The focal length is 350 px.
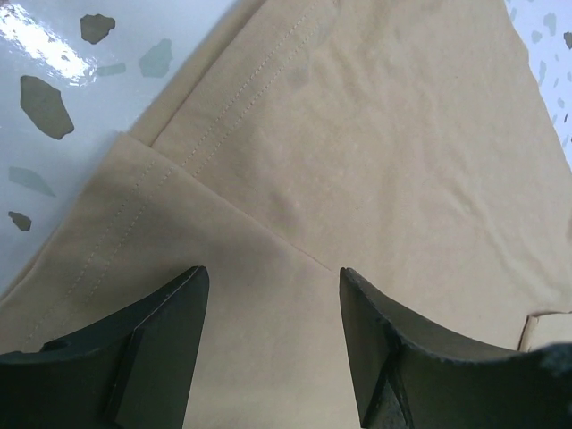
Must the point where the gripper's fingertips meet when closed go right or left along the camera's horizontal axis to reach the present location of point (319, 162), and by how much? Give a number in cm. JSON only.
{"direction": "right", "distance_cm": 2.2}

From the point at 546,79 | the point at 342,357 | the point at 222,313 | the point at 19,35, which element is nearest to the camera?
the point at 19,35

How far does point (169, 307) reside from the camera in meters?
0.100

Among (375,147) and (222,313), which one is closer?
(222,313)

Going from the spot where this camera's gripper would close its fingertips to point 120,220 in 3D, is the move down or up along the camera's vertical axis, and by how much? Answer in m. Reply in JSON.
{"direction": "up", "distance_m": 0.023}

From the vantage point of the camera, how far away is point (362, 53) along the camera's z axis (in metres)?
0.181

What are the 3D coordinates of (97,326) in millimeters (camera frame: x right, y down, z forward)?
(-48, 27, 85)

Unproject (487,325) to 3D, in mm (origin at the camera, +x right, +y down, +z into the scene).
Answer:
(174, 96, 306)

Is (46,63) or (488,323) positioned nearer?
(46,63)

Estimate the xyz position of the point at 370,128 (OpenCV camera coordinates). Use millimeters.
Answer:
(44, -50, 193)

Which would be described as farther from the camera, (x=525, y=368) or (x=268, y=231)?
(x=268, y=231)

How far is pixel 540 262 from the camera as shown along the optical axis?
33.9 cm

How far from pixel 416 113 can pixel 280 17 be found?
103 mm

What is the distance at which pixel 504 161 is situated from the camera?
271 mm

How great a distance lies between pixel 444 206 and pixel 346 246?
0.089 m

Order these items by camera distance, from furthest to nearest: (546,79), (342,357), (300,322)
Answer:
(546,79), (342,357), (300,322)

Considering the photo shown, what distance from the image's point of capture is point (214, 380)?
0.173m

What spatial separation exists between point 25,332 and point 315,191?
135 mm

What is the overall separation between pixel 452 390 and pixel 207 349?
0.139 m

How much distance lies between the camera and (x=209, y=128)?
147mm

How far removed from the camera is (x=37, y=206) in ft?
0.402

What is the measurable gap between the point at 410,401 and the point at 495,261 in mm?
272

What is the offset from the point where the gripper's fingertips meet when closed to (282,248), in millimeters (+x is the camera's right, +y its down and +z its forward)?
(4, -8, 31)

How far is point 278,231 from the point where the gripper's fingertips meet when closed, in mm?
32

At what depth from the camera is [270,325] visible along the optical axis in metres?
0.184

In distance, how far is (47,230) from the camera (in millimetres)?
125
